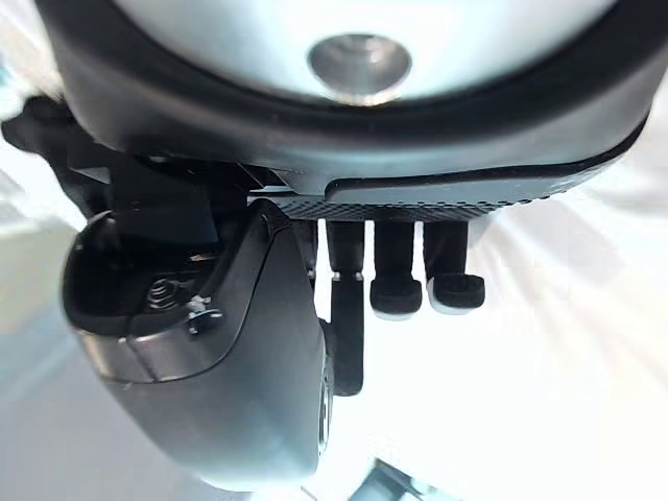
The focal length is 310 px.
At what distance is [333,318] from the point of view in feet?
0.46

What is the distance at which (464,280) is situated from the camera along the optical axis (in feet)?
0.42

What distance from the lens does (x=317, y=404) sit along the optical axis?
0.270 feet

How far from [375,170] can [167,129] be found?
0.03 metres

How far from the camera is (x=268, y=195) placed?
8.5 centimetres

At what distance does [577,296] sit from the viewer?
6.26 inches

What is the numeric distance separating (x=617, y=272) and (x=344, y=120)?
15.6 centimetres

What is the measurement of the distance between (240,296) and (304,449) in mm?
47

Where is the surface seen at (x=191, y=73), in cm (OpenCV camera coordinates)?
(-2.1, -2.6, 4.5)

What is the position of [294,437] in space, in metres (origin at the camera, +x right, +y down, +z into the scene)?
(-0.011, 0.043, 0.073)

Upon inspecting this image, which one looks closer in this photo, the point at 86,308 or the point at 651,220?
the point at 86,308

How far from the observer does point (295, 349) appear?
7.1 centimetres

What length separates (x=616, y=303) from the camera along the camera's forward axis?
0.15 metres

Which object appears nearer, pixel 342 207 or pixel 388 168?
pixel 388 168

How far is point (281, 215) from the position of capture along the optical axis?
0.227ft

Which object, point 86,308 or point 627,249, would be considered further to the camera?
point 627,249

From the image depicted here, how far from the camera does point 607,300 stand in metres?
0.15

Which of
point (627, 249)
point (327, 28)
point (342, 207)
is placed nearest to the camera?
point (327, 28)

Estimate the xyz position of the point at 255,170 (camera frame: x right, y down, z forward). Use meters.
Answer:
(-0.019, -0.018, 0.069)

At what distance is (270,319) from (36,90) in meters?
0.25

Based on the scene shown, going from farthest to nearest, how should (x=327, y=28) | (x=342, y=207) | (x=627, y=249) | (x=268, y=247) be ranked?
(x=627, y=249) → (x=342, y=207) → (x=268, y=247) → (x=327, y=28)

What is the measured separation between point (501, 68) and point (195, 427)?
2.92 inches

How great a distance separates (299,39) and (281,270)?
4.1cm
